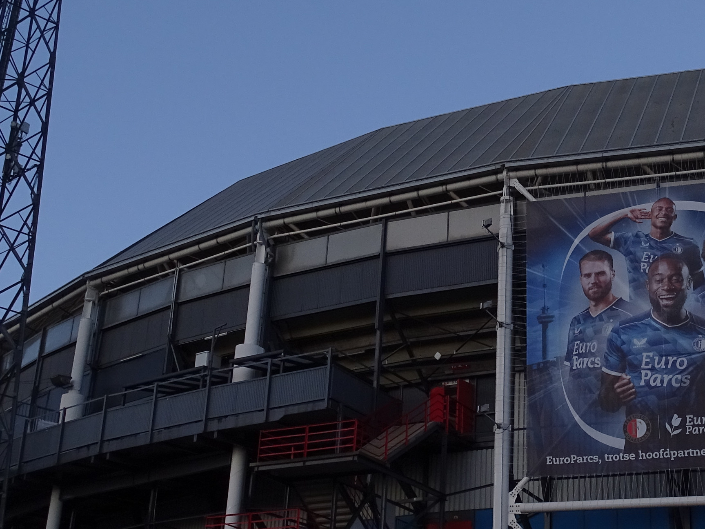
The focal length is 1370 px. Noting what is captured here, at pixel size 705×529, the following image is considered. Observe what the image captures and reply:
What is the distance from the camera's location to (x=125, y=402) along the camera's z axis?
43.0 metres

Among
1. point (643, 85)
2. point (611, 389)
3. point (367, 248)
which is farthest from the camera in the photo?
point (643, 85)

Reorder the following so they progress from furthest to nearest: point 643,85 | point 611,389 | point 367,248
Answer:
point 643,85 > point 367,248 > point 611,389

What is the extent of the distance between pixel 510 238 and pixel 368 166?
40.4 feet

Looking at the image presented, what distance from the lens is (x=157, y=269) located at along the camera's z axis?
45.5 m

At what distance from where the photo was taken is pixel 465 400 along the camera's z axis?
39.3 metres

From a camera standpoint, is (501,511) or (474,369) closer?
(501,511)

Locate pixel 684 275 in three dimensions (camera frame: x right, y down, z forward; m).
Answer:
(8.40, 0.28, 34.17)

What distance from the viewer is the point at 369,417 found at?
37.9 metres

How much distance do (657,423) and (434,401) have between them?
300 inches

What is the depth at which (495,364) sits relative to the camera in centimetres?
3962

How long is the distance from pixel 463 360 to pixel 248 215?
8.37m

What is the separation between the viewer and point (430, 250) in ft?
127

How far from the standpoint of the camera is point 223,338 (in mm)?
42910

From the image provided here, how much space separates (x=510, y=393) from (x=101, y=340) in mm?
16806

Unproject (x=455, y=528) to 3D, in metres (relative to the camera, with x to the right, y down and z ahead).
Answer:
(2.86, 7.27, 38.10)

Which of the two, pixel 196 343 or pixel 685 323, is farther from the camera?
pixel 196 343

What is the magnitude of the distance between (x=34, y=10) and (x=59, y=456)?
20503 millimetres

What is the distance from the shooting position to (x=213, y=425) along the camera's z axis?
38.9m

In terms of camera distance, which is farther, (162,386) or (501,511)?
(162,386)

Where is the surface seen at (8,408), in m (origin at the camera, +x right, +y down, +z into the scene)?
(-12.54, 5.24, 51.84)

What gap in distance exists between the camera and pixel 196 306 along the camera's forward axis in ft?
143

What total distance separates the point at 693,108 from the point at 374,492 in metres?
16.0
